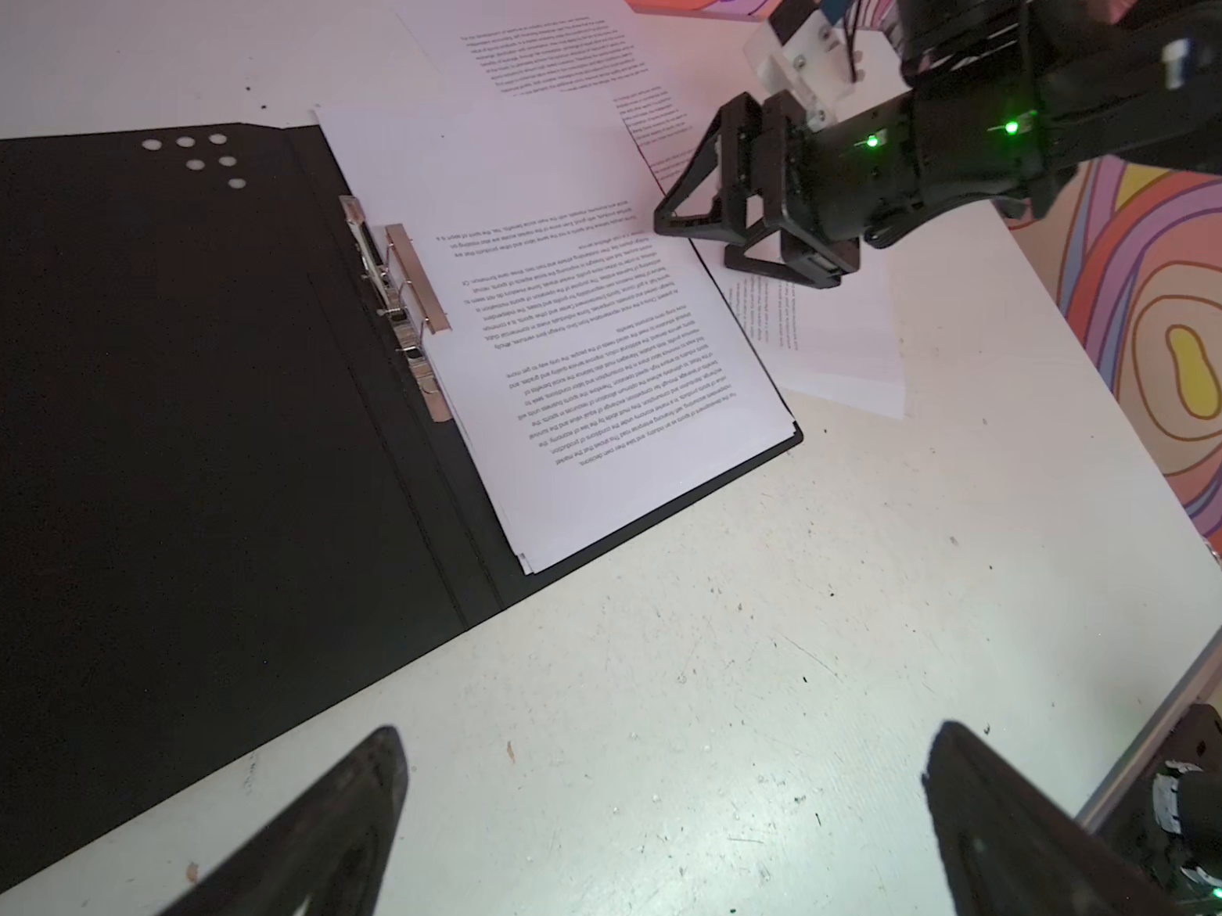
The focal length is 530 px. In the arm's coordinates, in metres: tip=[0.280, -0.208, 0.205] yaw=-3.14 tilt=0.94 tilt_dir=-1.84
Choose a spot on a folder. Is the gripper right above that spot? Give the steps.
Folder: at (206, 533)
Spot straight below the gripper: (519, 733)
Offset right in the image ~ -0.149 m
Offset up in the image ~ 0.079 m
Image right, in the arm's axes = (cos(yaw), sin(yaw)) = (cos(-3.14), sin(-3.14)) = (-1.000, -0.002)
Image up, in the arm's axes = (-sin(yaw), cos(yaw)) = (0.002, -1.000)
Move = offset right * image right + offset up * image up = -0.149 * (-1.000, -0.002) + 0.079 * (0.002, -1.000) = (0.149, -0.079) m
Goal = tip + move = (0.280, -0.208) + (0.149, -0.079) = (0.429, -0.287) m
Distance to move = sqrt(0.149**2 + (-0.079)**2) = 0.169 m
Lined up (within 0.02 m)? 0.169 >= 0.02, so no
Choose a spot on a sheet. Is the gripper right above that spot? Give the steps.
Sheet: at (612, 396)
Spot straight below the gripper: (519, 733)
Offset right in the image ~ 0.039 m
Offset up in the image ~ 0.184 m
Image right, in the arm's axes = (cos(yaw), sin(yaw)) = (cos(-3.14), sin(-3.14)) = (-1.000, -0.002)
Image up, in the arm's axes = (-sin(yaw), cos(yaw)) = (0.002, -1.000)
Move = offset right * image right + offset up * image up = 0.039 * (-1.000, -0.002) + 0.184 * (0.002, -1.000) = (-0.039, -0.184) m
Goal = tip + move = (0.280, -0.208) + (-0.039, -0.184) = (0.241, -0.392) m
Distance to move = sqrt((-0.039)**2 + (-0.184)**2) = 0.188 m
Lined up (within 0.02 m)? 0.188 >= 0.02, so no
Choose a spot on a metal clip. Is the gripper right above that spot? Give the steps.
Metal clip: at (378, 271)
Spot straight below the gripper: (519, 733)
Offset right in the image ~ -0.108 m
Offset up in the image ~ 0.233 m
Image right, in the arm's axes = (cos(yaw), sin(yaw)) = (cos(-3.14), sin(-3.14)) = (-1.000, -0.002)
Image up, in the arm's axes = (-sin(yaw), cos(yaw)) = (0.002, -1.000)
Move = offset right * image right + offset up * image up = -0.108 * (-1.000, -0.002) + 0.233 * (0.002, -1.000) = (0.108, -0.233) m
Goal = tip + move = (0.280, -0.208) + (0.108, -0.233) = (0.388, -0.441) m
Distance to move = sqrt(0.108**2 + (-0.233)**2) = 0.257 m
Lined up (within 0.02 m)? 0.257 >= 0.02, so no
